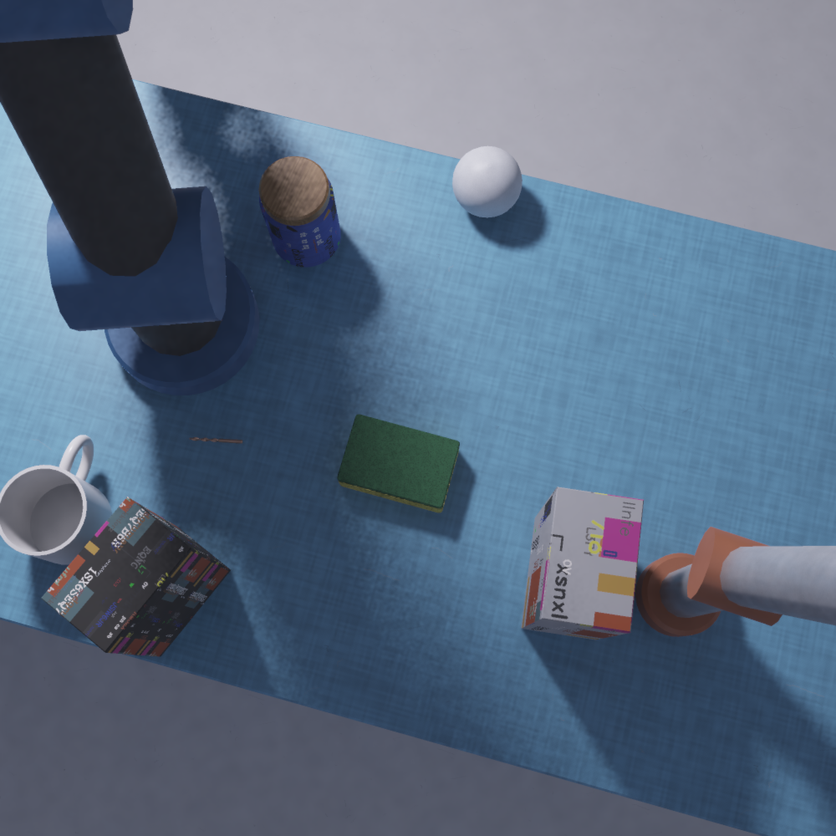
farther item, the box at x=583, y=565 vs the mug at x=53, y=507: the mug
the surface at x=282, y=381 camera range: 0.974 m
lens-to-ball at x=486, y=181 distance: 0.954 m
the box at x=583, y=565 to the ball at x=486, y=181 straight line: 0.381 m
